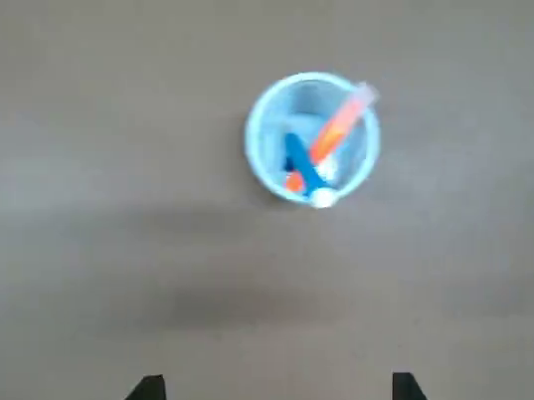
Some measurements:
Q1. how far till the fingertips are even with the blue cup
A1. roughly 0.159 m

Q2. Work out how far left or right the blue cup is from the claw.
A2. right: 0.004 m

